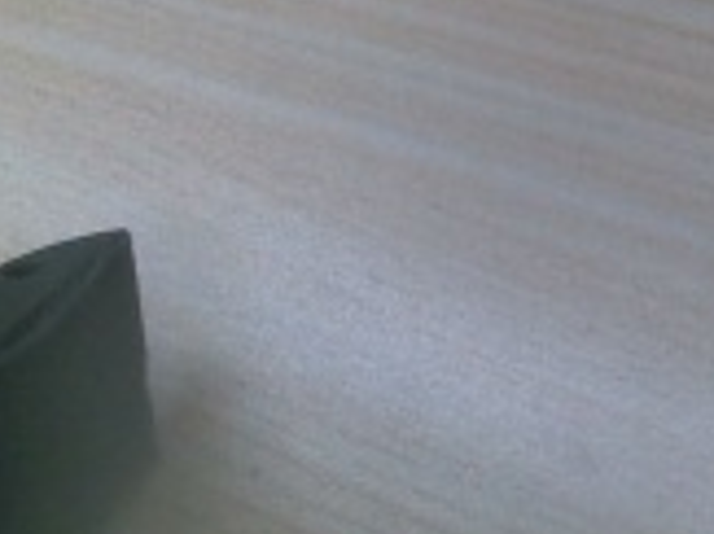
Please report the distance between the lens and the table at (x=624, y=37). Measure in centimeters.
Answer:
12.0 centimeters.
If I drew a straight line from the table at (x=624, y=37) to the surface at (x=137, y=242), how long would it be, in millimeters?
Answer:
66 millimeters.
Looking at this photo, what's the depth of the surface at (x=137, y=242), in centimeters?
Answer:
11.7 centimeters.
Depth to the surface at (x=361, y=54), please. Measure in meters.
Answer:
0.124 meters.
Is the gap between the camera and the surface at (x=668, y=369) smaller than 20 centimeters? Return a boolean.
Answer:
True
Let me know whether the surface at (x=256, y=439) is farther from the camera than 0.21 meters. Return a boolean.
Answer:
False
